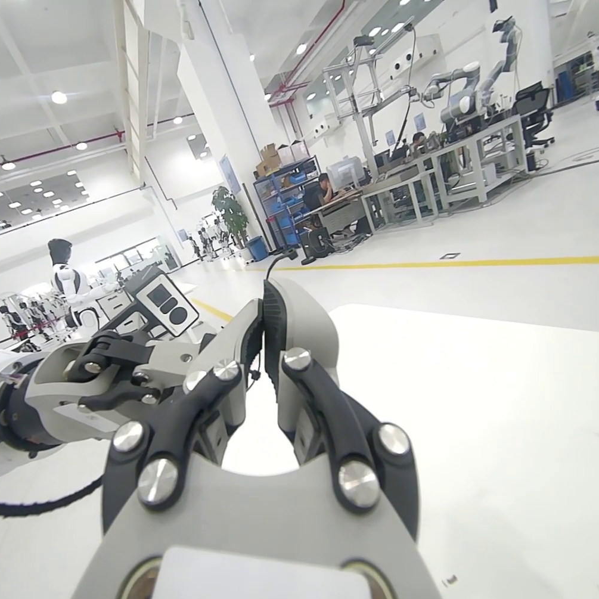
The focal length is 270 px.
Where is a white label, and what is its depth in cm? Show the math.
Pixel: (201, 589)
Endpoints: (155, 587), (368, 587)
Span in the image = 368 − 155 = 213 px
Real span ≈ 3.5 cm
Distance = focal length × real span / span in the image = 270 × 3.5 / 213 = 4.4 cm
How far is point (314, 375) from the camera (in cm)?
8.2
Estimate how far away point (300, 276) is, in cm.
372.4
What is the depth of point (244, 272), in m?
5.180
